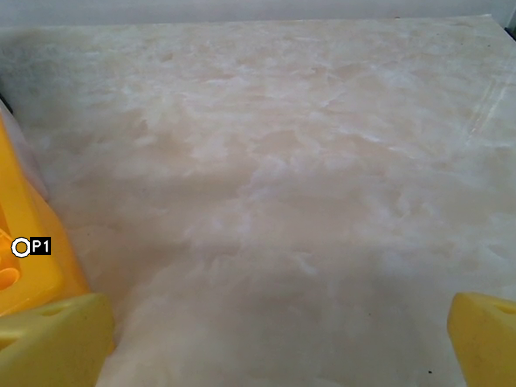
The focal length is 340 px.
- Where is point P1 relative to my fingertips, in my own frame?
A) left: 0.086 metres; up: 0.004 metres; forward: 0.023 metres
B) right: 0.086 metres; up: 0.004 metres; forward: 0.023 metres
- A)
